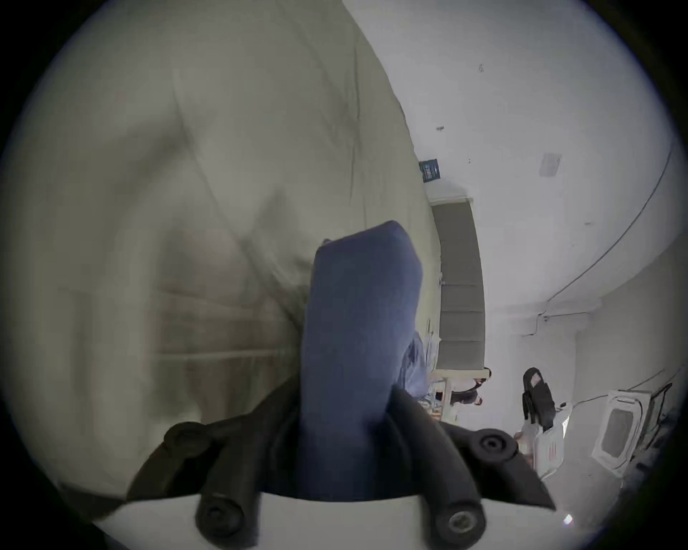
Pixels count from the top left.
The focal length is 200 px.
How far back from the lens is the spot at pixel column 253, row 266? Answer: Maybe 0.128 m.
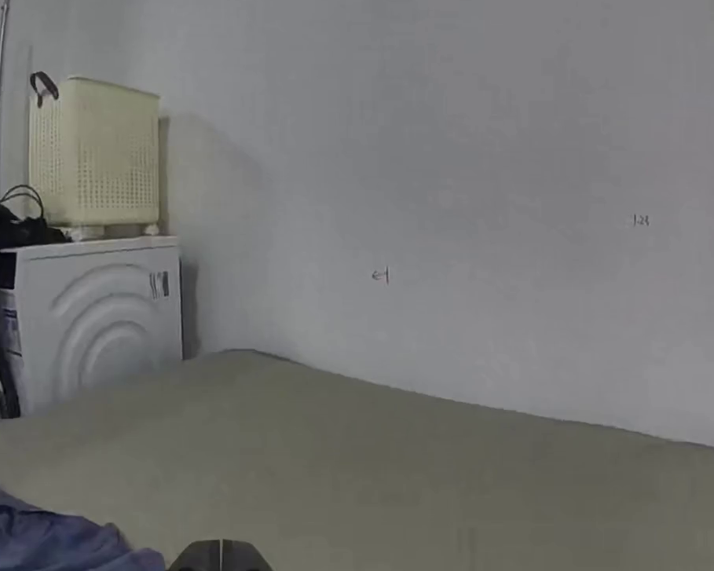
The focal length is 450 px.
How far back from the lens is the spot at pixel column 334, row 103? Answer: Maybe 1.193 m.
